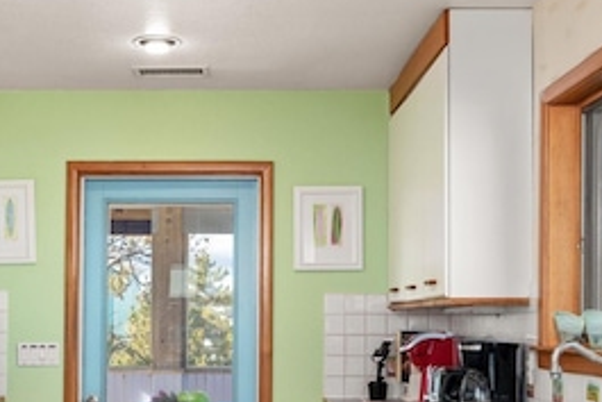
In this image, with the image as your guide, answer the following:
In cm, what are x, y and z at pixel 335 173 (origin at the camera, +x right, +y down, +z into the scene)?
(16, -13, 469)

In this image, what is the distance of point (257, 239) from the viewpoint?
4686 millimetres

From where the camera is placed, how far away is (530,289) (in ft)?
10.8

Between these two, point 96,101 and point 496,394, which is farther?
point 96,101

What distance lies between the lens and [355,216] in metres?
4.66

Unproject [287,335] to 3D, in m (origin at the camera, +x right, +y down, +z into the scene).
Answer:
(-0.07, 0.67, 4.59)

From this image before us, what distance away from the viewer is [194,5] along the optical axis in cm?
341

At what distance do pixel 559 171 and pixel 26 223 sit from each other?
2585 millimetres

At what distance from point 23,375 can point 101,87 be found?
1.48 m

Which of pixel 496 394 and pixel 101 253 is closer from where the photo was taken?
pixel 496 394

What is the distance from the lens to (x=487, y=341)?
3526 mm

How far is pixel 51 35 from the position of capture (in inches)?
146

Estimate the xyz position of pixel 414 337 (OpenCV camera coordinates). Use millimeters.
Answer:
(536, 651, 4388)

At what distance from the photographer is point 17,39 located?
12.3ft

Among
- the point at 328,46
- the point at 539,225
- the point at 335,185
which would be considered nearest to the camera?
the point at 539,225

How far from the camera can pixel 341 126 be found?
4.71 meters

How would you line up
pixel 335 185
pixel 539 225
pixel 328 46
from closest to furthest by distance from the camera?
pixel 539 225 < pixel 328 46 < pixel 335 185

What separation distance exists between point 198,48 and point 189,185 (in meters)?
0.94

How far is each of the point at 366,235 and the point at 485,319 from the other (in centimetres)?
90

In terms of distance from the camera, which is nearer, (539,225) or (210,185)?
(539,225)

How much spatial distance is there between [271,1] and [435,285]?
119 cm

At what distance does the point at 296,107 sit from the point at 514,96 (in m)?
1.51

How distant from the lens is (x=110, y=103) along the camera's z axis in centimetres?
462
